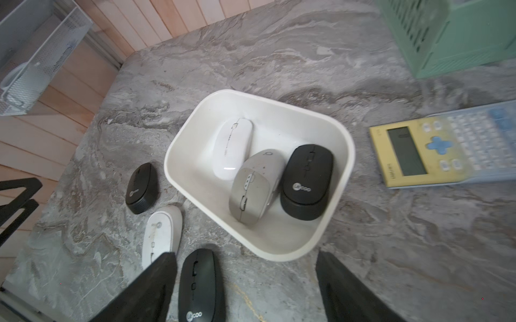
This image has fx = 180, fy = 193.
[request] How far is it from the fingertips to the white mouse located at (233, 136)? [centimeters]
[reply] 22.5
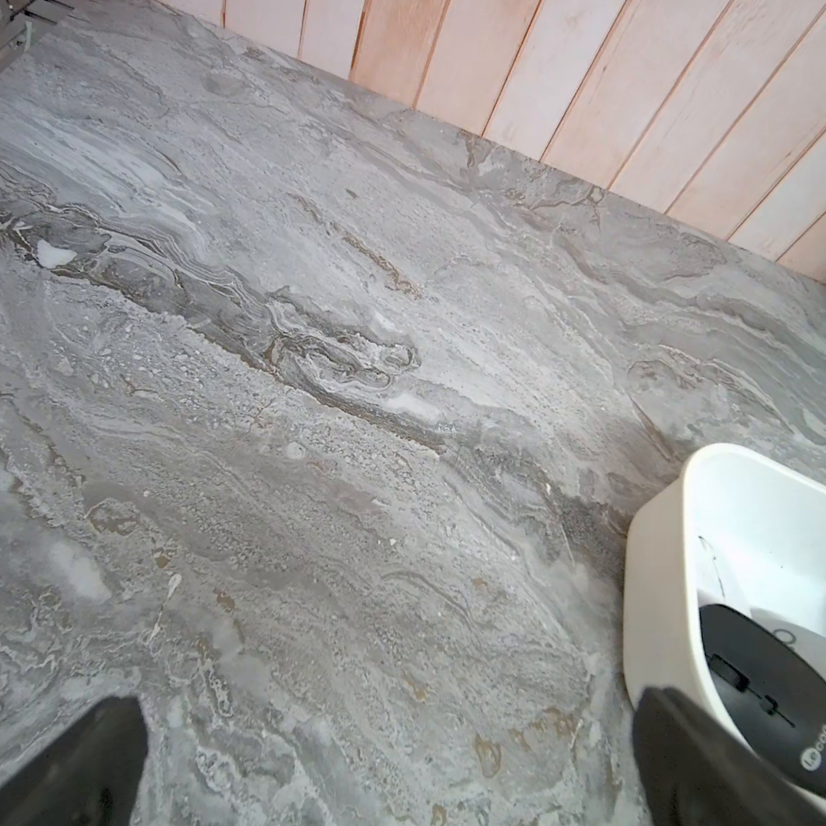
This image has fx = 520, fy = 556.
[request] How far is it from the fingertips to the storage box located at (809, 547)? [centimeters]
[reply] 33.8
